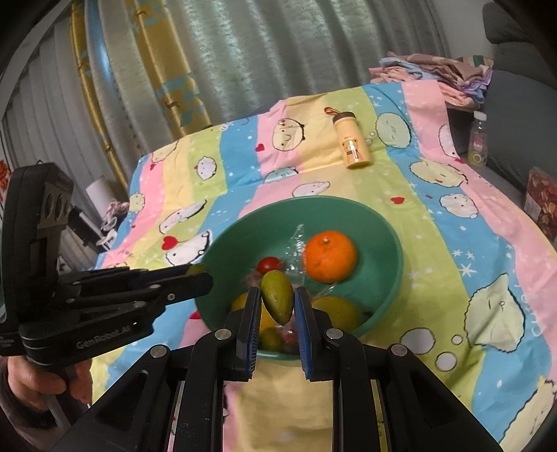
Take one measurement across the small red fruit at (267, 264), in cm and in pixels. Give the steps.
Physical size ≈ 3.4 cm
Endpoints: (256, 267), (281, 261)
Apparent size = √((281 - 256)² + (267 - 261)²) = 26 px
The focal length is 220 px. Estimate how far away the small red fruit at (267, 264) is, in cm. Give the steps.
Distance = focal length × physical size / apparent size = 220 × 3.4 / 26 = 28.8 cm
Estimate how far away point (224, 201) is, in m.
0.567
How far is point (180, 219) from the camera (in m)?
0.579
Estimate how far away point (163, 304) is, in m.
0.120
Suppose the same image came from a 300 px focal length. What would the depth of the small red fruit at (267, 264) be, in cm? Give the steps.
Distance = focal length × physical size / apparent size = 300 × 3.4 / 26 = 39.2 cm
